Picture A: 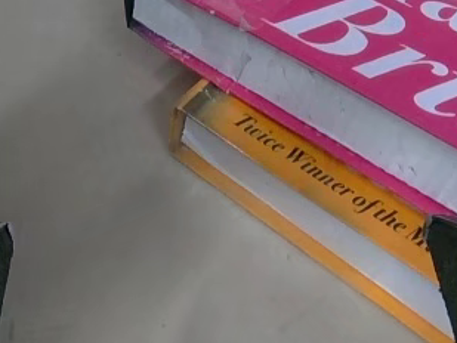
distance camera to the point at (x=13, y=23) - 23.3 cm
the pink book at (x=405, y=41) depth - 19.3 cm
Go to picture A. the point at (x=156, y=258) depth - 19.5 cm
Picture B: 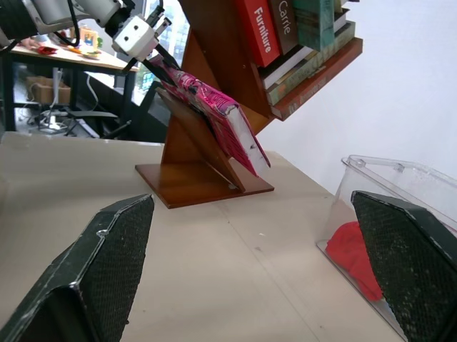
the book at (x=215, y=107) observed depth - 36.1 cm
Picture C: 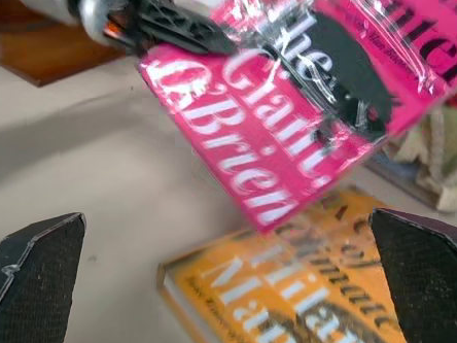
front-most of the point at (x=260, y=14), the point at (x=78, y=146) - the point at (x=260, y=14)
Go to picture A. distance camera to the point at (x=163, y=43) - 21.1 cm
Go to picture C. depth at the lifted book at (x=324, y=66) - 26.9 cm
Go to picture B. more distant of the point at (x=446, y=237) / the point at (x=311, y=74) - the point at (x=311, y=74)
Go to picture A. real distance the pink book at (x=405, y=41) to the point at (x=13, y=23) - 15.2 cm
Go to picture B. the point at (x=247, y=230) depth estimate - 50.1 cm
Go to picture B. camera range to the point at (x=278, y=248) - 47.4 cm
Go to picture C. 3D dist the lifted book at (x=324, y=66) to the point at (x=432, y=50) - 6.3 cm
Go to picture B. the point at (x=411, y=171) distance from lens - 53.3 cm
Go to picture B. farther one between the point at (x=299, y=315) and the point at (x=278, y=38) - the point at (x=278, y=38)
